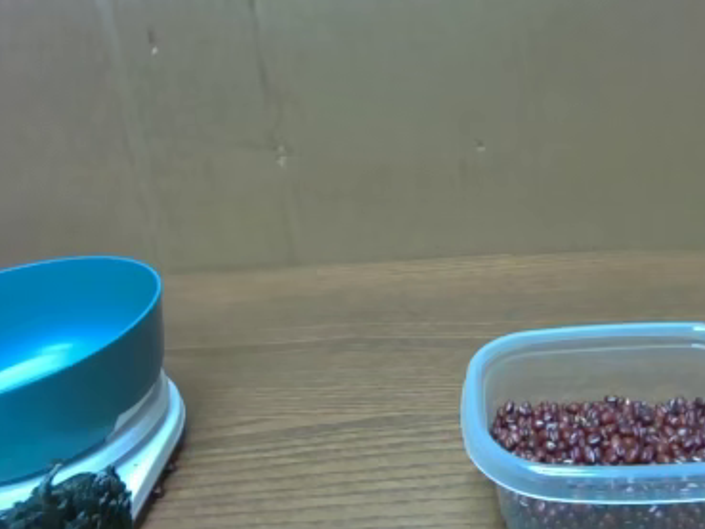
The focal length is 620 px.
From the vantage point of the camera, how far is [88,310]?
0.443 m

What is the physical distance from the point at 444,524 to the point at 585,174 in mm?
378

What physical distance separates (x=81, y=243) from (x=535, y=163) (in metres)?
0.475

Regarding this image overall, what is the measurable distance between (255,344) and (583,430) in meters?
0.290

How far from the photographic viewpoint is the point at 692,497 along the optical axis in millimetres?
225

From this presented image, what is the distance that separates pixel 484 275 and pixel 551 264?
6.8cm

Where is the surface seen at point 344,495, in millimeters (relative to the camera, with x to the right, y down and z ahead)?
(-3, 129, 347)

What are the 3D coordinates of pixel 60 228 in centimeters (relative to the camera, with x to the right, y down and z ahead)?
(-29.8, -3.7, 68.6)

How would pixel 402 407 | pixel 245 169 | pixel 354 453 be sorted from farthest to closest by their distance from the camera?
pixel 245 169 → pixel 402 407 → pixel 354 453

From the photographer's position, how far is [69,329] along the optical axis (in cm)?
44.5

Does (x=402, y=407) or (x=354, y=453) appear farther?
(x=402, y=407)

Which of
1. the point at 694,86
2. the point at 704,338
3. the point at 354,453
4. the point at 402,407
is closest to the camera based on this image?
the point at 704,338

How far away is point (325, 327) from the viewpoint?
0.527 m

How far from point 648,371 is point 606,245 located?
292 mm

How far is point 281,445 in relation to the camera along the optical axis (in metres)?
0.394

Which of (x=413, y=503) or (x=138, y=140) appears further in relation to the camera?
(x=138, y=140)

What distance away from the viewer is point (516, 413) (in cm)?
32.9

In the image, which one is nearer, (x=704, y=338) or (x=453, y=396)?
(x=704, y=338)

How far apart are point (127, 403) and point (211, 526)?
8.0 centimetres

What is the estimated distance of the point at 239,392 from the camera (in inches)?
18.02

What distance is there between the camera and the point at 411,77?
0.560 metres

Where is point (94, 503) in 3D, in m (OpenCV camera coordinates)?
(-0.035, 0.033, 0.090)

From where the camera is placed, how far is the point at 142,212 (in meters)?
0.663
